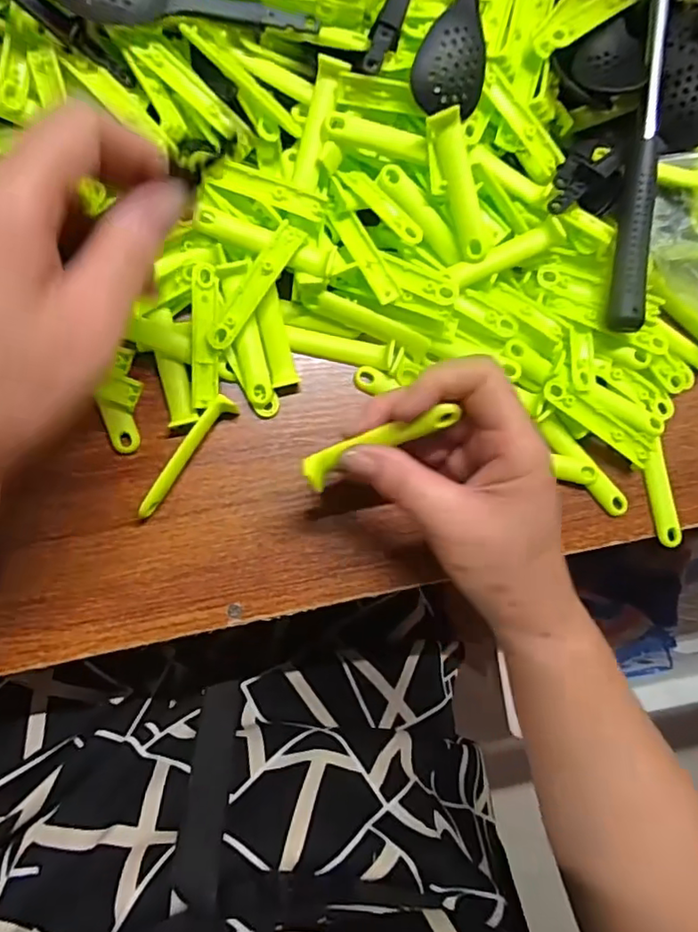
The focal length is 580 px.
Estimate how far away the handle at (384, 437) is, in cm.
27.1
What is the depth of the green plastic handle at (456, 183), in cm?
31.5
